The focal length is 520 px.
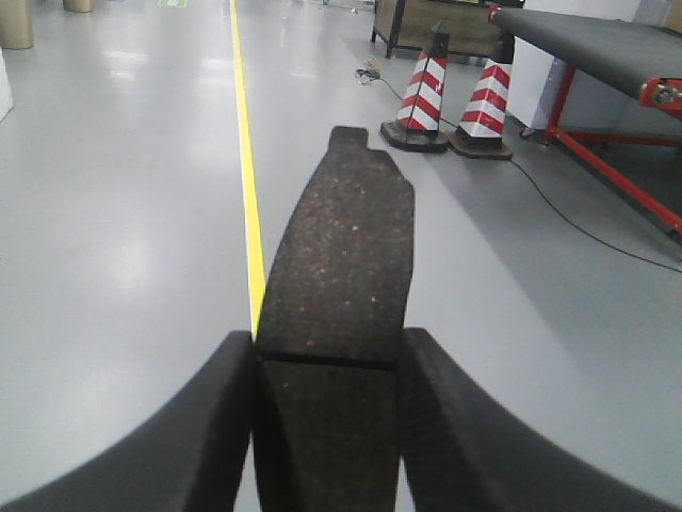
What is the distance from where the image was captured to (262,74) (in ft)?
12.51

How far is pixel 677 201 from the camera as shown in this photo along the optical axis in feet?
9.19

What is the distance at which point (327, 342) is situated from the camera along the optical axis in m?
0.22

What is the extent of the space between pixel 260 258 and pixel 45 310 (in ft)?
2.24

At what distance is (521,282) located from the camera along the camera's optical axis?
2.00 meters

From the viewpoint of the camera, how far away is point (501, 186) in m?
2.73

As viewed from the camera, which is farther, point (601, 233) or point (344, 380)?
point (601, 233)

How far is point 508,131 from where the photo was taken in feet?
11.41

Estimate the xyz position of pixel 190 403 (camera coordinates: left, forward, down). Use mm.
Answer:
(25, 97, 31)

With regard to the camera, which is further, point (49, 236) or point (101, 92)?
point (101, 92)

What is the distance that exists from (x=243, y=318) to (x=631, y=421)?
3.745 ft

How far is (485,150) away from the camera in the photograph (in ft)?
9.97

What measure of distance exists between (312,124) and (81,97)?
1.29 metres

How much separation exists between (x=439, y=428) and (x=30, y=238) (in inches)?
77.97

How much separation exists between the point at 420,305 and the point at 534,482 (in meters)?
1.75

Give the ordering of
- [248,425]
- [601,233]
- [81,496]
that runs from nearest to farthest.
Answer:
[81,496] → [248,425] → [601,233]

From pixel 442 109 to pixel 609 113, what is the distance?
1042mm

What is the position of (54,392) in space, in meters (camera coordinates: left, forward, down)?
(0.659, 1.285, 0.384)

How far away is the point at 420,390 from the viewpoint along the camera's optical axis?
0.11m

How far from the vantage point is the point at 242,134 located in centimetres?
280.2

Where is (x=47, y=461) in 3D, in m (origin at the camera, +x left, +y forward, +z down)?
(0.598, 1.133, 0.487)

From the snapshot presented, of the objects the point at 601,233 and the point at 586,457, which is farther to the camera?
the point at 601,233

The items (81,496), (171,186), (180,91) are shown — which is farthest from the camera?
(180,91)
